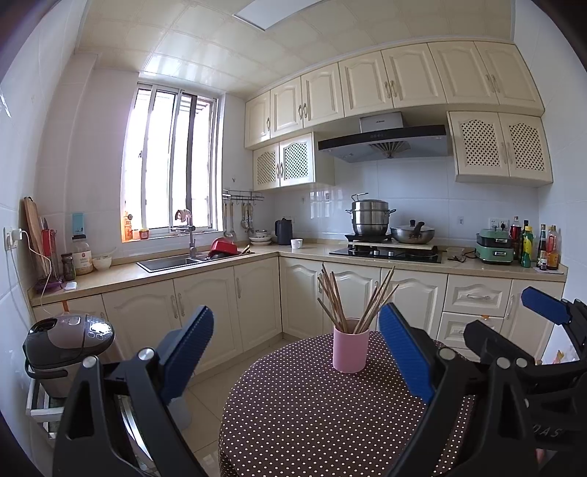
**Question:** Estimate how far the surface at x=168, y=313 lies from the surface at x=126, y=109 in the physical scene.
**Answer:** 1.535 metres.

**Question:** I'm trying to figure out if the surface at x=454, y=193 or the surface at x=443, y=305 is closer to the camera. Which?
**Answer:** The surface at x=443, y=305.

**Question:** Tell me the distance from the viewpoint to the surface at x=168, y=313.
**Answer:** 1.062 metres.

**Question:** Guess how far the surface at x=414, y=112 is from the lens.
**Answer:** 1.173 metres.

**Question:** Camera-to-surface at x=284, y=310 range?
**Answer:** 1.809 metres.

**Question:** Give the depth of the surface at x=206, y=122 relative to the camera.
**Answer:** 1.884 metres.

